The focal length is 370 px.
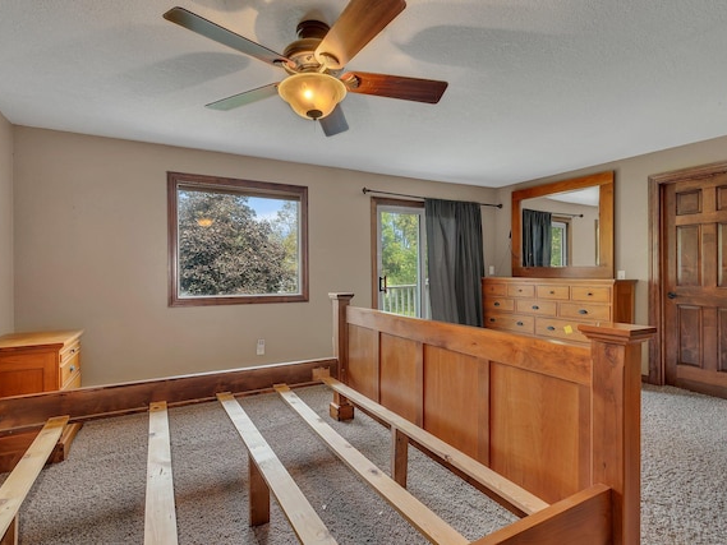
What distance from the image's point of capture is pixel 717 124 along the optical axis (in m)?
3.12

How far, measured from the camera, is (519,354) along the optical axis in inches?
62.0

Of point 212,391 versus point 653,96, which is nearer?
point 212,391

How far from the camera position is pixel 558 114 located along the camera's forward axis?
287cm

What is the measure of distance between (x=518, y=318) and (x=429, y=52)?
3503 millimetres

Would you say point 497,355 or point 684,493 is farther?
point 684,493

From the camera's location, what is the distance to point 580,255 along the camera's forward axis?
4459mm

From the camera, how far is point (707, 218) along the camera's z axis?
3.51 metres

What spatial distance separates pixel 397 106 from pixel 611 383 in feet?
7.32

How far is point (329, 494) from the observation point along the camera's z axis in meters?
1.91

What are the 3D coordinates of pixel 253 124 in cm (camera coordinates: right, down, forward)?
(-88, -119, 296)

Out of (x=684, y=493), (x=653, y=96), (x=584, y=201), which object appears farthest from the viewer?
(x=584, y=201)

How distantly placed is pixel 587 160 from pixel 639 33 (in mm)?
2414

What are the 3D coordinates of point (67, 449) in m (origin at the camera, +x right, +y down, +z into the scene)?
(-1.87, 1.11, 2.28)

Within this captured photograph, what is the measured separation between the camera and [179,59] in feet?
6.69

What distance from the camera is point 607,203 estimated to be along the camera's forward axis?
13.7ft

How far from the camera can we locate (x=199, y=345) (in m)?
3.53

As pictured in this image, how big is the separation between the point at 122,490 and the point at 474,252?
4506 millimetres

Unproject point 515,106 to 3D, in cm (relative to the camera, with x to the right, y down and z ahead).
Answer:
(108, -119, 273)

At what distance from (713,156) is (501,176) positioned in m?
1.93

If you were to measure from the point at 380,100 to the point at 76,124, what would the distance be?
2415mm

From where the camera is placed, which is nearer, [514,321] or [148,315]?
[148,315]

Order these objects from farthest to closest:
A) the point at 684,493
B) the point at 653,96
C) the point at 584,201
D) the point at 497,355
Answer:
the point at 584,201 → the point at 653,96 → the point at 684,493 → the point at 497,355
